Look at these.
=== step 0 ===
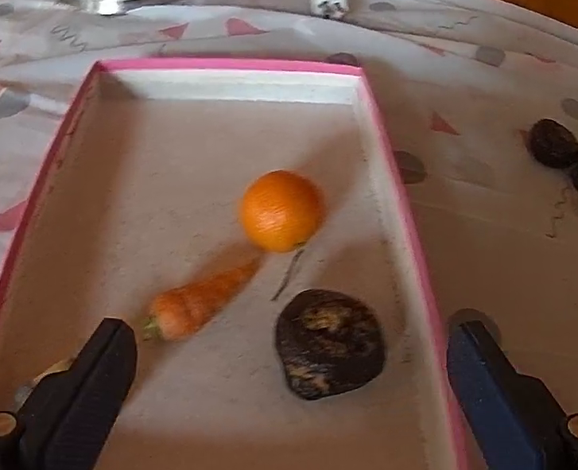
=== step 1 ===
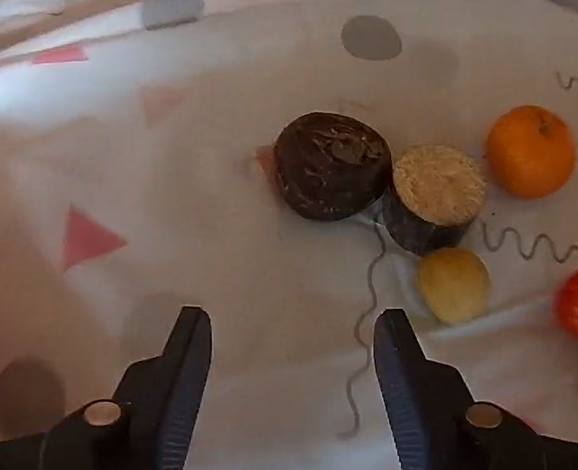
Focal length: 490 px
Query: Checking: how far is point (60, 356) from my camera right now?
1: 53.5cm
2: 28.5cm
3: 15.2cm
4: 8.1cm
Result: 3: 15.2cm
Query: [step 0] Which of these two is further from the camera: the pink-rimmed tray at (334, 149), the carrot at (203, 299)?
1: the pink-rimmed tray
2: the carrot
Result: 1: the pink-rimmed tray
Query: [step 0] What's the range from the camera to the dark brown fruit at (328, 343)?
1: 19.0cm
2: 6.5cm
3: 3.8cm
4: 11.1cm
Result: 1: 19.0cm
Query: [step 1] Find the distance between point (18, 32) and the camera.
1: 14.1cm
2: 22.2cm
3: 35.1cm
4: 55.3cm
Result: 2: 22.2cm
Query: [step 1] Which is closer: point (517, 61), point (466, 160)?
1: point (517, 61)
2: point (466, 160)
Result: 2: point (466, 160)
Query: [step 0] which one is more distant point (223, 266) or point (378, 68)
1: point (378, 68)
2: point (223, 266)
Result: 1: point (378, 68)
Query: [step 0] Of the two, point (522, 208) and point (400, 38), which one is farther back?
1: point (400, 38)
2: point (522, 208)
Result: 1: point (400, 38)
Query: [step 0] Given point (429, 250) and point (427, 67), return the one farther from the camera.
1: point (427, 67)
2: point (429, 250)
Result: 1: point (427, 67)
